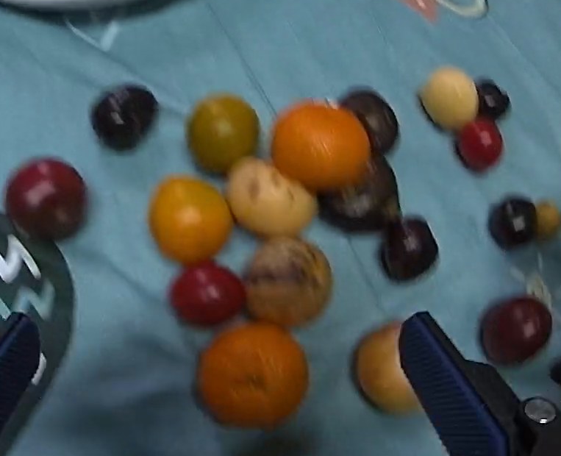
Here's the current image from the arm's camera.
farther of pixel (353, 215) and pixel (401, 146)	pixel (401, 146)
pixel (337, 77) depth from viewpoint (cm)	27.5
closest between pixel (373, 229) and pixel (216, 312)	pixel (216, 312)
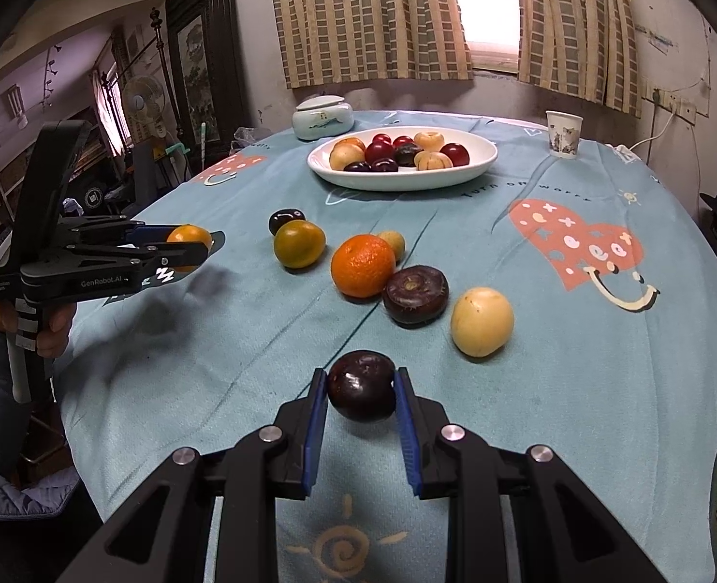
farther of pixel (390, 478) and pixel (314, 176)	pixel (314, 176)
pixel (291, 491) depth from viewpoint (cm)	5.9
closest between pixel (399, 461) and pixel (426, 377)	pixel (399, 461)
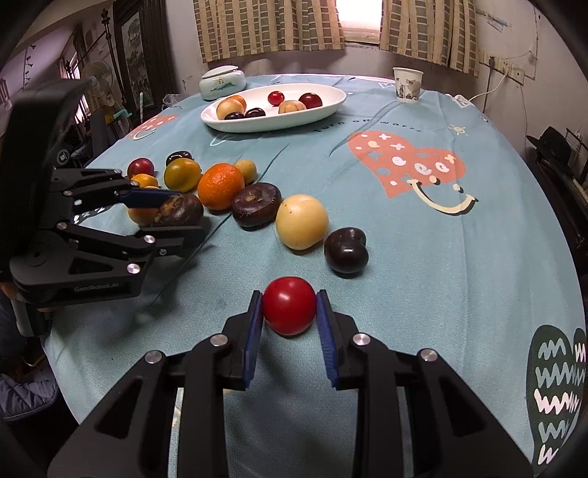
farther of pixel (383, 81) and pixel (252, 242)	pixel (383, 81)
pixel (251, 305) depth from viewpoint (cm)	10.3
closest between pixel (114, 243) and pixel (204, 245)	pixel (114, 243)
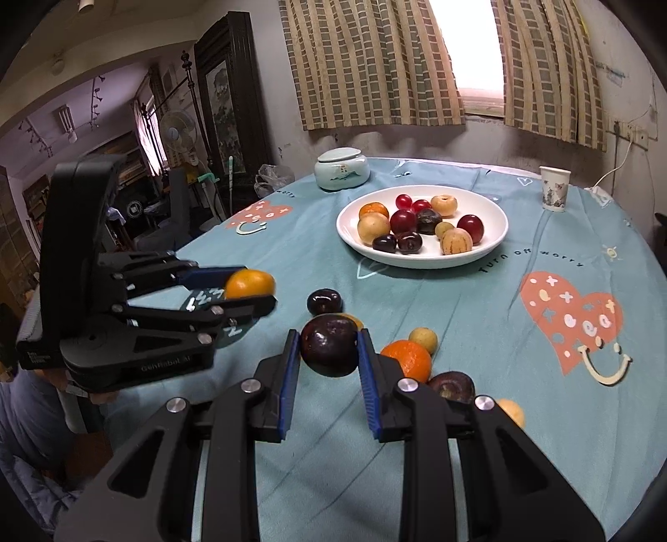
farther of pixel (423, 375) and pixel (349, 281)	pixel (349, 281)
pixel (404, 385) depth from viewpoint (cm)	7.2
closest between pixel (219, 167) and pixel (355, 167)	pixel (355, 167)
